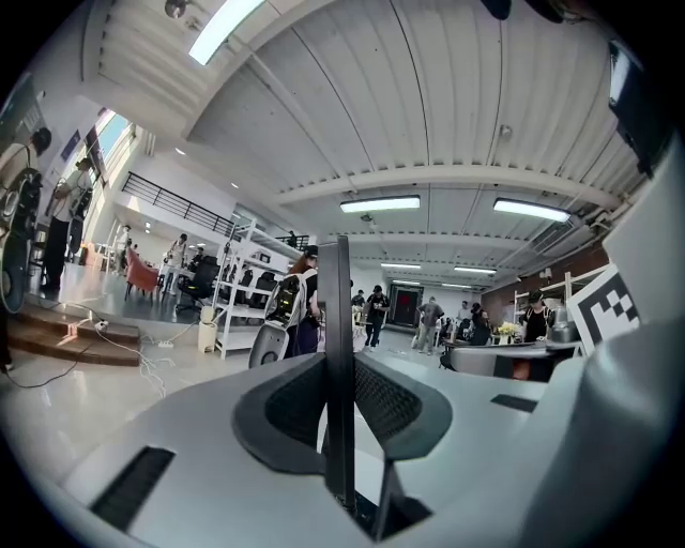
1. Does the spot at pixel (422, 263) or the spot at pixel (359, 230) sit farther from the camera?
The spot at pixel (422, 263)
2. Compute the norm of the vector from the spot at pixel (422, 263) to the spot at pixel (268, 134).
518 cm
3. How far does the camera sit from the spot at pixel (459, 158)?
138 cm
